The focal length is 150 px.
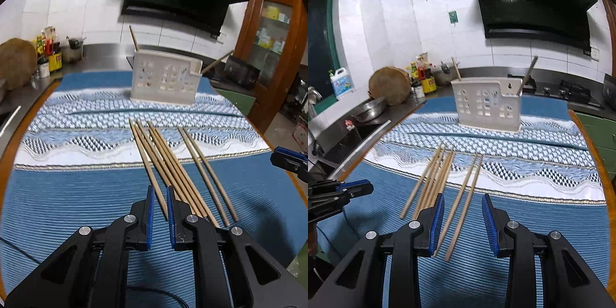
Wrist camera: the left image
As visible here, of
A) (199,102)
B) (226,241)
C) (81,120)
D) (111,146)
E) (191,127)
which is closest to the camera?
(226,241)

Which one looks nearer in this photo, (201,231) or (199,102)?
(201,231)

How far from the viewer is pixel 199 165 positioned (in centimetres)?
26.3

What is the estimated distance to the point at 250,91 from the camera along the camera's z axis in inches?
40.43

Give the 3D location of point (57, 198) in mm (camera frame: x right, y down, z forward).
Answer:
(-148, 67, 179)

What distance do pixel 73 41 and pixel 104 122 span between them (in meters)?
0.806

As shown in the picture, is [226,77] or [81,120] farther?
[226,77]

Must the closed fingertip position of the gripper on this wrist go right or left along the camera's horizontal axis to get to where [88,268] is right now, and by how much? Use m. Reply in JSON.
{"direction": "left", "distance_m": 0.037}

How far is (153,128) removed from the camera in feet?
1.038

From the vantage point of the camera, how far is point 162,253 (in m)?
0.155

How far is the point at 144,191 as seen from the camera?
21.6 centimetres

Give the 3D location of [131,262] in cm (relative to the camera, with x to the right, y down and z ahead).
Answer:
(-3.0, 13.3, 14.2)

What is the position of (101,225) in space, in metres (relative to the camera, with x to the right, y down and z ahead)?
(-0.071, 0.095, 0.170)

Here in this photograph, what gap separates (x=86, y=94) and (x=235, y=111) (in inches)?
20.49

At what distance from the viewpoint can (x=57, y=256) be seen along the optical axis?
0.147 feet

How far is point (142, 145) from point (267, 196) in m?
0.290

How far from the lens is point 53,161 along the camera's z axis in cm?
21.9

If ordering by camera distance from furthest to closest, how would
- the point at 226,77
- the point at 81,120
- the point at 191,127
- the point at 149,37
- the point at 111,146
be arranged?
1. the point at 226,77
2. the point at 149,37
3. the point at 191,127
4. the point at 81,120
5. the point at 111,146

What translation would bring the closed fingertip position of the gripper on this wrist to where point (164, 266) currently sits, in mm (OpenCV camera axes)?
(6, 107, 12)

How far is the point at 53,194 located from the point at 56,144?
0.109m

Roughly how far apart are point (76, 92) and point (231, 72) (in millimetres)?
1224

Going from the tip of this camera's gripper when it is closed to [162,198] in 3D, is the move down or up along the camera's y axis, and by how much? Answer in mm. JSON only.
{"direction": "down", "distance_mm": 31}

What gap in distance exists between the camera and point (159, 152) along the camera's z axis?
27.6cm

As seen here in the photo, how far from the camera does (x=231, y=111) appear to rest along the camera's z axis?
18.28 inches

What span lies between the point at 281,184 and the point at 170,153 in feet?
1.021

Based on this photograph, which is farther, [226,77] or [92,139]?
[226,77]

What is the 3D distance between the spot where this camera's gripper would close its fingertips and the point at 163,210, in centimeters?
8.1
